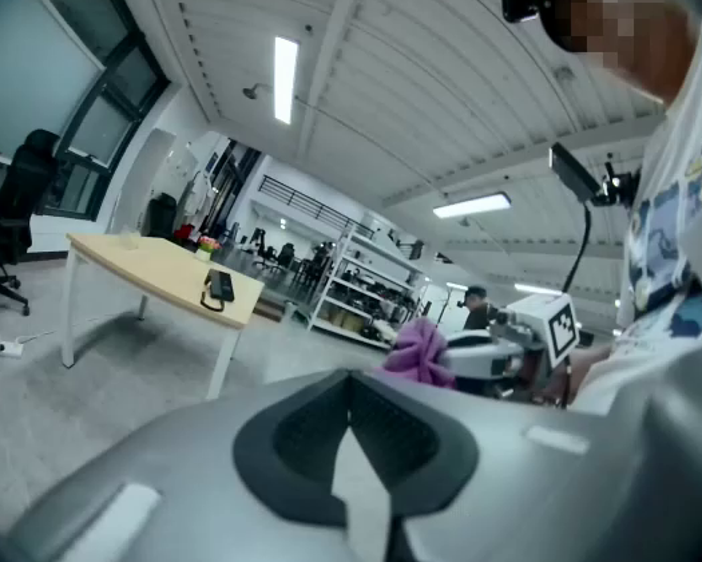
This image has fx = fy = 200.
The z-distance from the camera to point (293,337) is 2.8 metres.
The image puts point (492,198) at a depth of 1.8 metres.
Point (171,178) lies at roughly 2.0 metres from the camera.
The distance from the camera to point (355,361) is 2.8 metres.
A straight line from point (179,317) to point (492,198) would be 3.5 metres long.
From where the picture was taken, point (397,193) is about 3.4 metres away.
